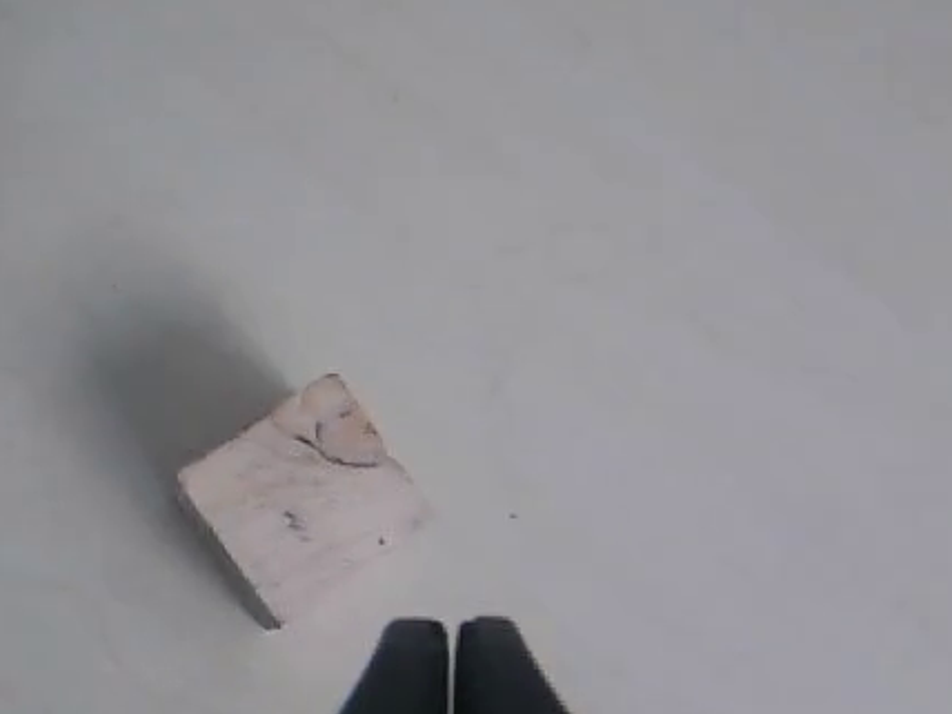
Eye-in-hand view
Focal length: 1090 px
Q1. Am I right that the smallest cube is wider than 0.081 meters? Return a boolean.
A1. False

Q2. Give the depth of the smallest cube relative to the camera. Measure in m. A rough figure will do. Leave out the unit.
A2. 0.22

